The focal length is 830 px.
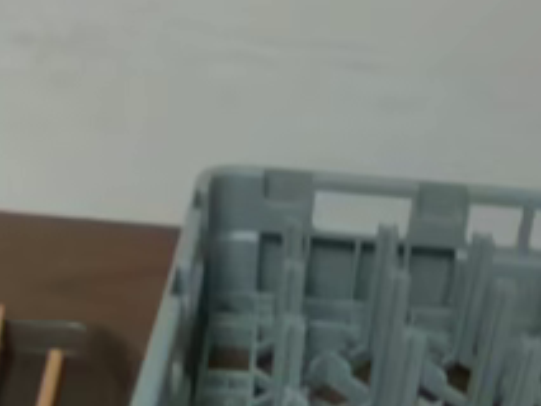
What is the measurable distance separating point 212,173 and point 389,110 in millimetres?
178

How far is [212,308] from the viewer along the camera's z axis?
0.51 m

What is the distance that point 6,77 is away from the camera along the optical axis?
0.61 metres

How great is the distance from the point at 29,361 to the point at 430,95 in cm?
33.8

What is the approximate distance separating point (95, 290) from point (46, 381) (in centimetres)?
11.4

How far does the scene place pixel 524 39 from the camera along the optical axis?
59.2 cm

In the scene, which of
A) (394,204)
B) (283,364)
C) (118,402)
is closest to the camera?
(283,364)

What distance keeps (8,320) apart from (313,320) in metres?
0.19

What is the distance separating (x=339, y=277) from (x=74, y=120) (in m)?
0.24

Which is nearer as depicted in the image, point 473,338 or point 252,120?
point 473,338

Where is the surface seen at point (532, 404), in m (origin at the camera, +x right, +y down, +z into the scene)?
(0.118, 0.091, 0.375)

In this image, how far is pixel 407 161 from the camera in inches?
24.75

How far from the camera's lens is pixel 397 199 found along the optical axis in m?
0.55

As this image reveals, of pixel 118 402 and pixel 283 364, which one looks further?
pixel 118 402

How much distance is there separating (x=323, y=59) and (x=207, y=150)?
11.2 cm

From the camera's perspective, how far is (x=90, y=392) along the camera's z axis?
1.463 ft

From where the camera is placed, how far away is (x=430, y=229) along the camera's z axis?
0.52 metres

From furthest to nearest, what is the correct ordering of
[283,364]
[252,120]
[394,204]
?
1. [252,120]
2. [394,204]
3. [283,364]

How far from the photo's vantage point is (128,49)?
0.60m

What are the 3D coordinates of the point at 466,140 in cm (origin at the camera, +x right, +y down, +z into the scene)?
(14.6, -4.6, 62.2)

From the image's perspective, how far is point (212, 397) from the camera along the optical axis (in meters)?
0.43

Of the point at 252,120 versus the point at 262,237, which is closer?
the point at 262,237

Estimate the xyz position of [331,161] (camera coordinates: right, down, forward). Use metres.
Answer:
(0.046, -0.032, 0.630)
